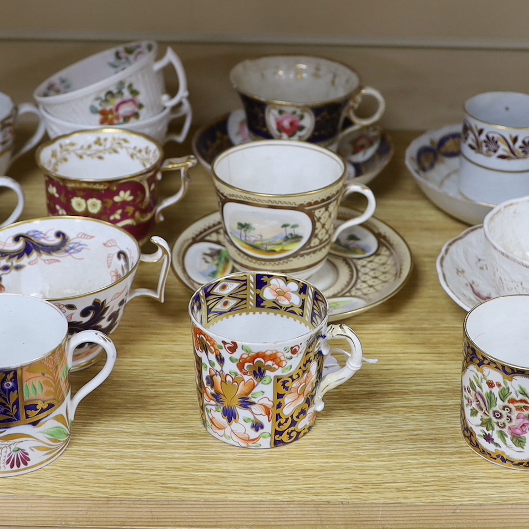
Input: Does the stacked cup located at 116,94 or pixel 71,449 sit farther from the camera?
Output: stacked cup located at 116,94
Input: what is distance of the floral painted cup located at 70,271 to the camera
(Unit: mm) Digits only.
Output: 702
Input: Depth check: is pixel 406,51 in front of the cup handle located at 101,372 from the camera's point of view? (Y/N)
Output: N.
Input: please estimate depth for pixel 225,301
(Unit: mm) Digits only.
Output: 641
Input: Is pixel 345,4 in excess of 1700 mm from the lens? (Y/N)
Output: N.
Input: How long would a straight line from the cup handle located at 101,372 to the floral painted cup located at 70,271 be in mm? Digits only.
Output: 107
